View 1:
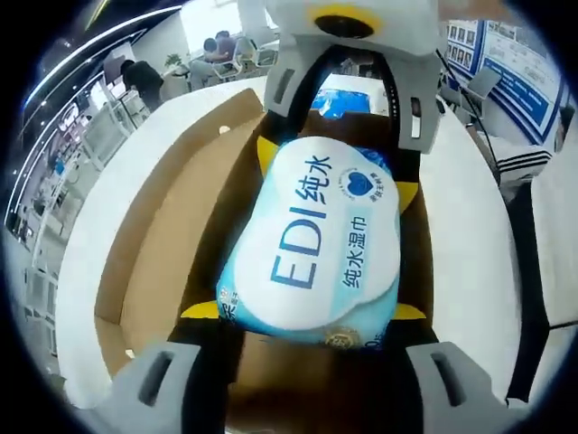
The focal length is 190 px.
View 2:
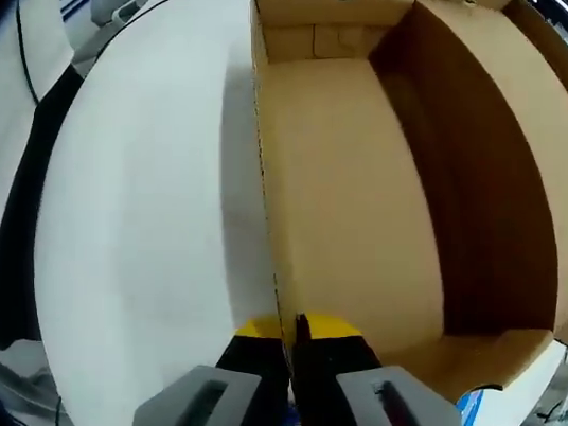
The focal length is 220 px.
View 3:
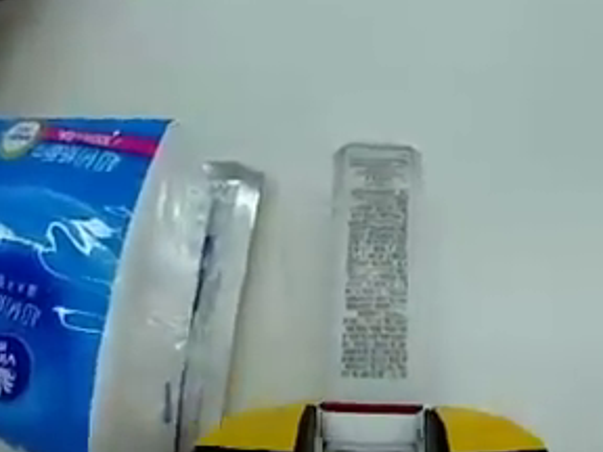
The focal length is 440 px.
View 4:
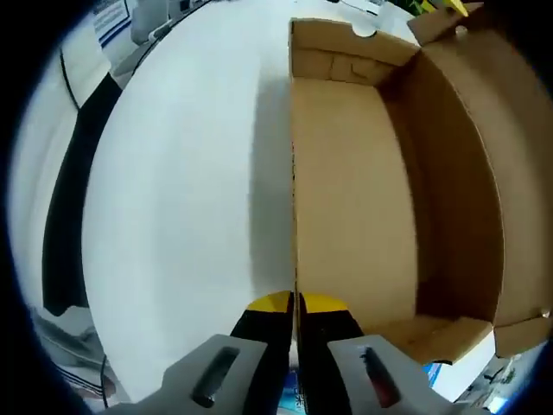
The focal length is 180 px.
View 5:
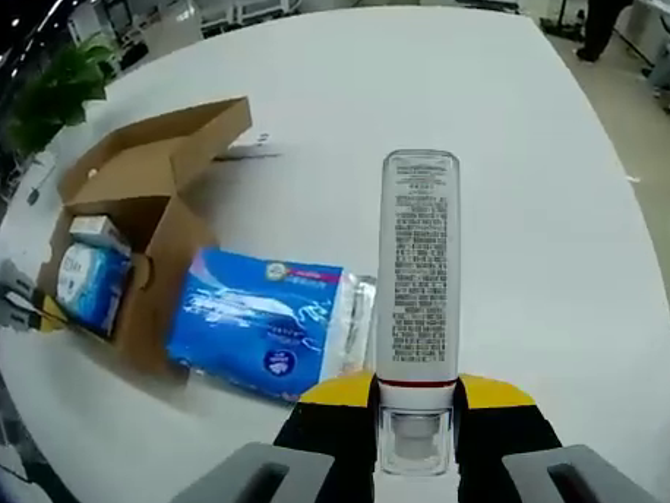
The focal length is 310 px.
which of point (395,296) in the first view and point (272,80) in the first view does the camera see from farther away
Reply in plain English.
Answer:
Of the two, point (395,296) in the first view and point (272,80) in the first view, the farther is point (272,80) in the first view.
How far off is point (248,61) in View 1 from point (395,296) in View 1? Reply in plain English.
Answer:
distance from point (395,296) in View 1 to point (248,61) in View 1 is roughly 328.5 cm
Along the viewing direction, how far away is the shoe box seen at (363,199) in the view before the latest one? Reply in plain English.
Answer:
The depth of the shoe box seen at (363,199) in the view before the latest one is 15.4 cm.
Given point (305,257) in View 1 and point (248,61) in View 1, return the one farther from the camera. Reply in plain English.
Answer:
Measured from the camera, the farther of point (305,257) in View 1 and point (248,61) in View 1 is point (248,61) in View 1.
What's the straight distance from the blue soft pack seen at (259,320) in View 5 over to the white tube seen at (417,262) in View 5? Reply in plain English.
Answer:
From the blue soft pack seen at (259,320) in View 5 to the white tube seen at (417,262) in View 5 it is 13.6 cm.
